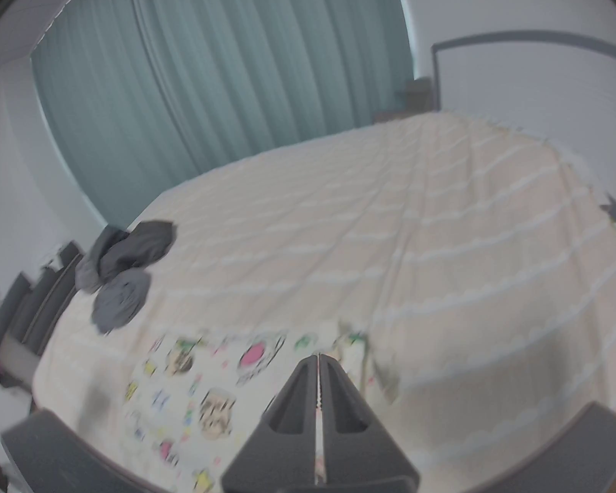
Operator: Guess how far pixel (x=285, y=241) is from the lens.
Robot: ~37.7 centimeters
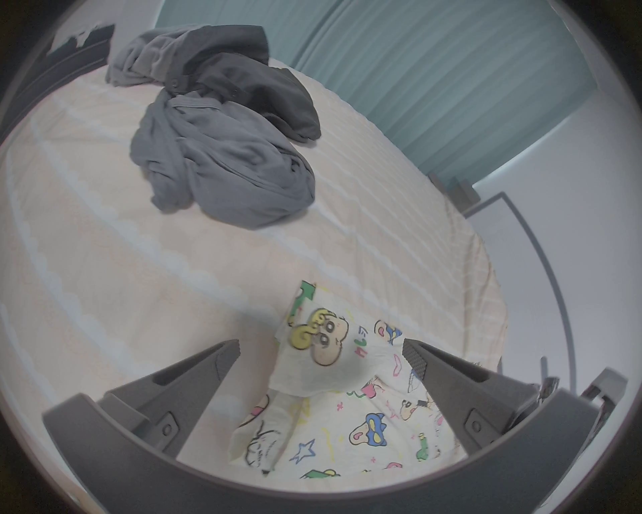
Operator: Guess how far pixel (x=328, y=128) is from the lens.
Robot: ~40.5 centimeters
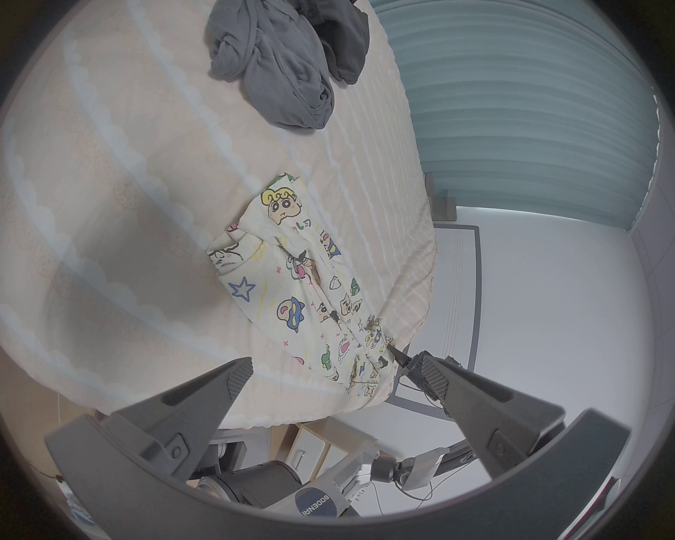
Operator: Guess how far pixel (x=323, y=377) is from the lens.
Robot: ~31.8 centimeters
